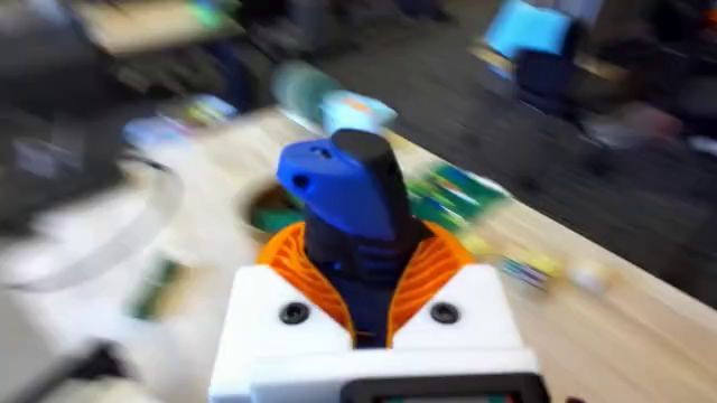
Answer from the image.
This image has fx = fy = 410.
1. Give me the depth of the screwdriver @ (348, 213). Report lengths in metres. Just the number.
0.16
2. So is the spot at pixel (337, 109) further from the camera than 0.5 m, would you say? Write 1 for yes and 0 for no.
1
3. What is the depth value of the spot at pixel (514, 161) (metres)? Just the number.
2.19
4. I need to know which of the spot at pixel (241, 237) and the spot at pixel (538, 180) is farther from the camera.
spot at pixel (538, 180)
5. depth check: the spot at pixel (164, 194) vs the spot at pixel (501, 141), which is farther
spot at pixel (501, 141)
